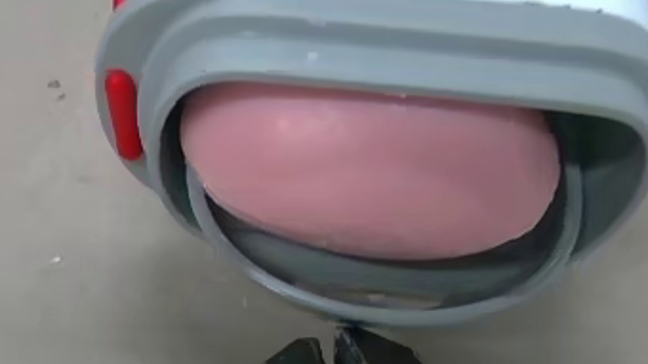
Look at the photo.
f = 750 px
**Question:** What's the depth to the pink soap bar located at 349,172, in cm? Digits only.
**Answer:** 8.3

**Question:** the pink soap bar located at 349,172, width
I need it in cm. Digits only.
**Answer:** 1.9

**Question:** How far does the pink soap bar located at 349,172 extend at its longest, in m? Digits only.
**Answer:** 0.043

